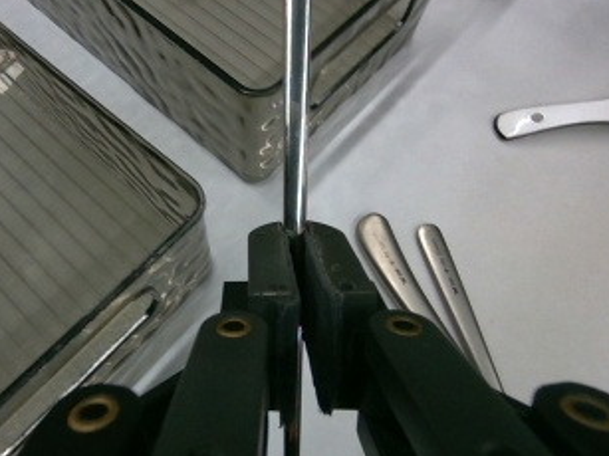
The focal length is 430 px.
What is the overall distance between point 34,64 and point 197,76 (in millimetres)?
65

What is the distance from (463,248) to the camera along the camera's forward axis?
0.231 metres

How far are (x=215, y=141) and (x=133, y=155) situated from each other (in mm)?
58

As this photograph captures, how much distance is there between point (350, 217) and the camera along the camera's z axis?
0.230 meters

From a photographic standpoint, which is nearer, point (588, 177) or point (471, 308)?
point (471, 308)

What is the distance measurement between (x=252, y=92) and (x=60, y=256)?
12.8 centimetres

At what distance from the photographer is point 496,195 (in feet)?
0.804

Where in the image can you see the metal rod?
[294, 110]

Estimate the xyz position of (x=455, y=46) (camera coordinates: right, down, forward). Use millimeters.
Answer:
(93, -114, 280)

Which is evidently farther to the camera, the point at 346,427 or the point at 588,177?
the point at 588,177

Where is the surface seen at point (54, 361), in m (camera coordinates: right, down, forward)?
(-0.075, 0.040, 0.121)

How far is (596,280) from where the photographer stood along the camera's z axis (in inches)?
9.21

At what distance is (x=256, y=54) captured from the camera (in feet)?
0.852

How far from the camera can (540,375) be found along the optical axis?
0.698 ft

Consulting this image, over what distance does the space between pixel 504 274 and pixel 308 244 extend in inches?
6.77

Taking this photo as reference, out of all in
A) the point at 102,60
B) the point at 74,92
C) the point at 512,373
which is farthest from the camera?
the point at 102,60

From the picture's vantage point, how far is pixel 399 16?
0.230m

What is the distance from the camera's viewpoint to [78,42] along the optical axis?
247mm
